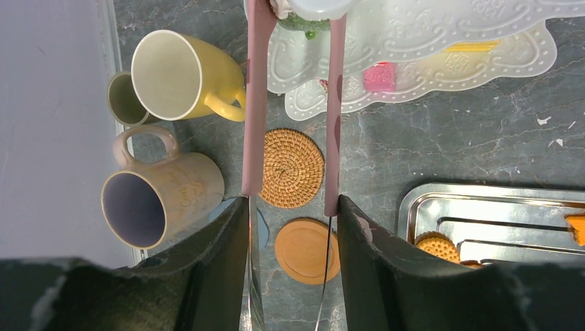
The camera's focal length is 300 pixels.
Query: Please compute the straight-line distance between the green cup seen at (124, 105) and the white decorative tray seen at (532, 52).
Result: 17.1 inches
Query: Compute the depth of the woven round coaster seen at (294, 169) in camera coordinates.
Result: 14.1 inches
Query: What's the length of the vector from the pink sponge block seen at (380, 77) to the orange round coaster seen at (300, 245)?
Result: 8.8 inches
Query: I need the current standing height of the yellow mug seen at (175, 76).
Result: 4.1 inches
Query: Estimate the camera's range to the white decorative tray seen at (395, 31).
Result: 6.8 inches
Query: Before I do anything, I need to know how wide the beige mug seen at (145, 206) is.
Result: 4.8 inches
